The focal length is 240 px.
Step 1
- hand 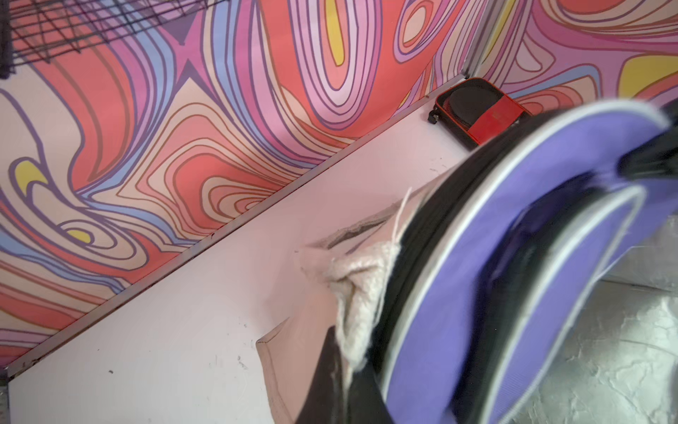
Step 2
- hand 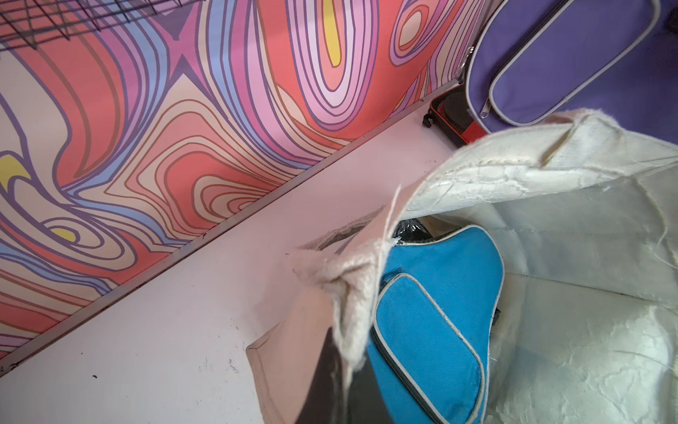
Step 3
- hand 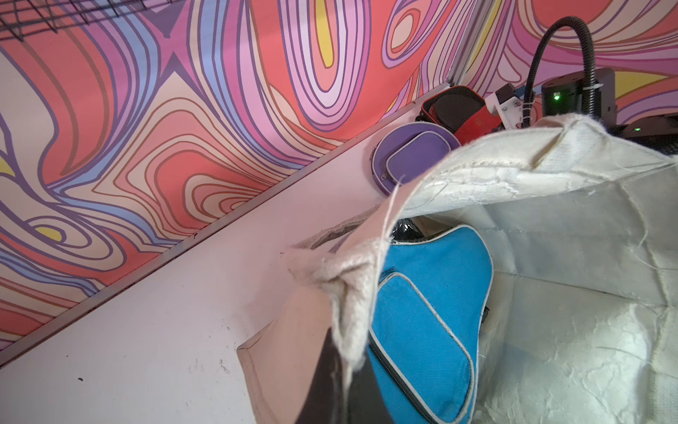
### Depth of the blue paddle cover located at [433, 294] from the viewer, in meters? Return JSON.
{"value_m": 0.248}

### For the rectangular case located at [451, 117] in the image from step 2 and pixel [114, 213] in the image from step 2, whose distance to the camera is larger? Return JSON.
{"value": "rectangular case located at [451, 117] in the image from step 2"}

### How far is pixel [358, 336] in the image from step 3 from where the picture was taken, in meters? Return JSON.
{"value_m": 0.077}

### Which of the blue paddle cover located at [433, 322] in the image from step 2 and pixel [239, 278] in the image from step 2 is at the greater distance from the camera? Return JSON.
{"value": "pixel [239, 278] in the image from step 2"}

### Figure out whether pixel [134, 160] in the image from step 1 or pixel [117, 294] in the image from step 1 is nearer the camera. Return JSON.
{"value": "pixel [134, 160] in the image from step 1"}

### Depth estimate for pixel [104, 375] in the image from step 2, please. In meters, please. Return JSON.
{"value_m": 0.357}

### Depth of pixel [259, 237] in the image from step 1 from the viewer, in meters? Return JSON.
{"value_m": 0.471}

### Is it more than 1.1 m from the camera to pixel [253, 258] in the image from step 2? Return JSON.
{"value": false}

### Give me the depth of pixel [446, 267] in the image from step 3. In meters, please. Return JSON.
{"value_m": 0.266}

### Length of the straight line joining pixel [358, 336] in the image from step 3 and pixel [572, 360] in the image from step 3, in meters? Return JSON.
{"value_m": 0.292}

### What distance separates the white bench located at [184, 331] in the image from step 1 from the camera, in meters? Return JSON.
{"value_m": 0.395}

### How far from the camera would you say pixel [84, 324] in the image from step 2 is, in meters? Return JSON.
{"value_m": 0.391}

